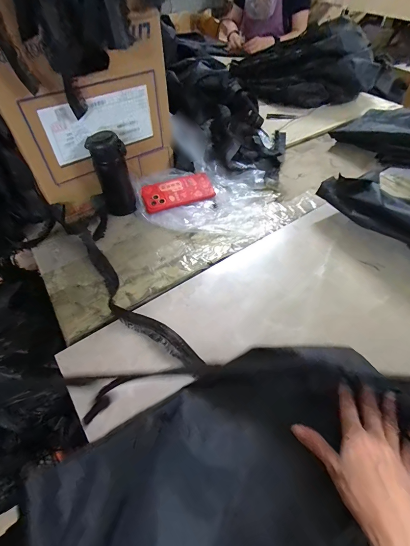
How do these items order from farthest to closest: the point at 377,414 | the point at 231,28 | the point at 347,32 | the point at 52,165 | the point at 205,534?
the point at 231,28 → the point at 347,32 → the point at 52,165 → the point at 377,414 → the point at 205,534

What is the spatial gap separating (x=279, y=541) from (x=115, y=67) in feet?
2.332

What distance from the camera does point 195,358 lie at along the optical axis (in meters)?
0.408

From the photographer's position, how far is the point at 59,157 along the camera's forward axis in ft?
1.791

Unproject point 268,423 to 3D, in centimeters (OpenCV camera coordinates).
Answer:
(7.8, 18.5, 35.0)

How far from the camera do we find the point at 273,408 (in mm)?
359

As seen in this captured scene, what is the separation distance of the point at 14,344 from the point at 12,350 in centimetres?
1.1

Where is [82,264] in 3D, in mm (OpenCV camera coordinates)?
(-234, -16, 544)

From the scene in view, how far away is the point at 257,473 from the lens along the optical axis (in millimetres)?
316

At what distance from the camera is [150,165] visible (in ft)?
2.213

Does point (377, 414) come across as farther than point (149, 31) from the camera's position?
No

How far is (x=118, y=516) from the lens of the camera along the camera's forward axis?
217 mm

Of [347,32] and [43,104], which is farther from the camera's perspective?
[347,32]

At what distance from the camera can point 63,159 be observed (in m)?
0.551

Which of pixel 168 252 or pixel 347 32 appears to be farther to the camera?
pixel 347 32

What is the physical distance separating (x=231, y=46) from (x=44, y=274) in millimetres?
1366

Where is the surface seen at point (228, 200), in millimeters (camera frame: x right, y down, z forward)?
(53, -164, 643)

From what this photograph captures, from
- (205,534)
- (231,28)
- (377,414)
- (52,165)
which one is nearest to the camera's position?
(205,534)

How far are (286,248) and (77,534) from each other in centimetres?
48.2

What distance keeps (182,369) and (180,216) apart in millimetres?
338

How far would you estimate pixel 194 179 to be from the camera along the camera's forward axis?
67.8 cm

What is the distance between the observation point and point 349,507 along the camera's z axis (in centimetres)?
25.9

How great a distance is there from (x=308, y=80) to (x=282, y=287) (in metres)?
0.800
